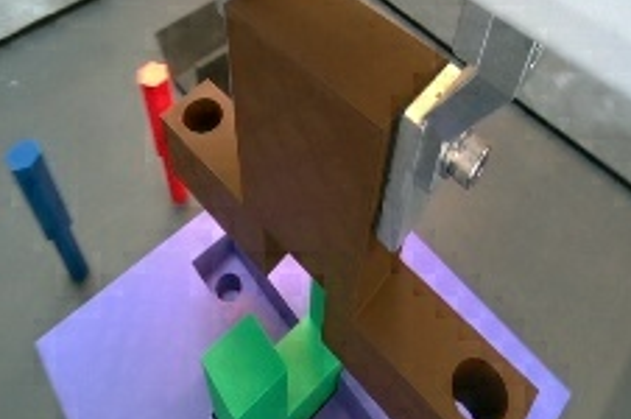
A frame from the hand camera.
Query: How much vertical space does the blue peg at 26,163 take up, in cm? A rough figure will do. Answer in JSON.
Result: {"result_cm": 10}
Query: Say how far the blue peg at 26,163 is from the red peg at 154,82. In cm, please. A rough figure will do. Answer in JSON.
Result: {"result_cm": 9}
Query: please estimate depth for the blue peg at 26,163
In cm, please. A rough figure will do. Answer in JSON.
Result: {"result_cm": 27}
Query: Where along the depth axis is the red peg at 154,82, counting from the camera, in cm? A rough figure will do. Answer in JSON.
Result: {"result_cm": 31}
